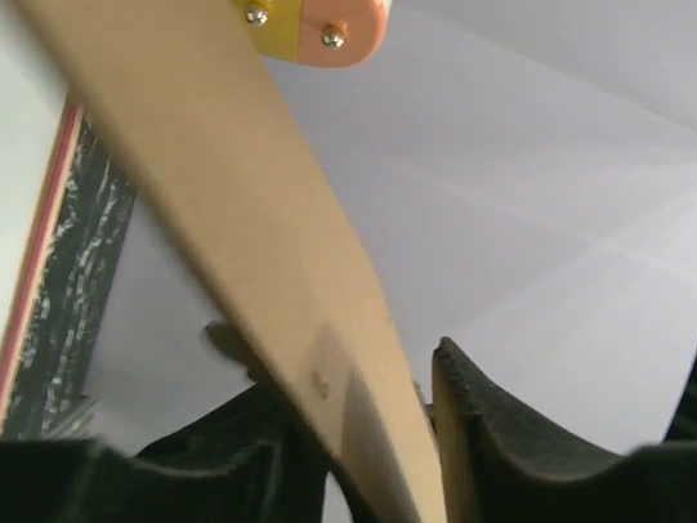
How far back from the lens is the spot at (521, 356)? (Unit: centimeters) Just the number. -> 93.3
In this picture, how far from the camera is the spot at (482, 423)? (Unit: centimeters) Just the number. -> 8.3
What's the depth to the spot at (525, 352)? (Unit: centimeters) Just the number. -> 93.3
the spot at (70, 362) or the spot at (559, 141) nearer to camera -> spot at (70, 362)
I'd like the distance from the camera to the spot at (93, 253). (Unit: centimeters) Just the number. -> 71.7
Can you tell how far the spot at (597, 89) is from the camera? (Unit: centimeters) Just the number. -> 90.9
